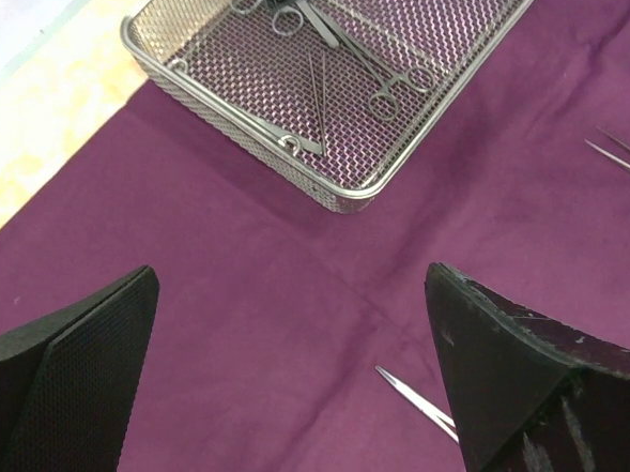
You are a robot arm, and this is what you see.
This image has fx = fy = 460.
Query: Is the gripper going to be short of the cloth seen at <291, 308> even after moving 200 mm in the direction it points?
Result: Nope.
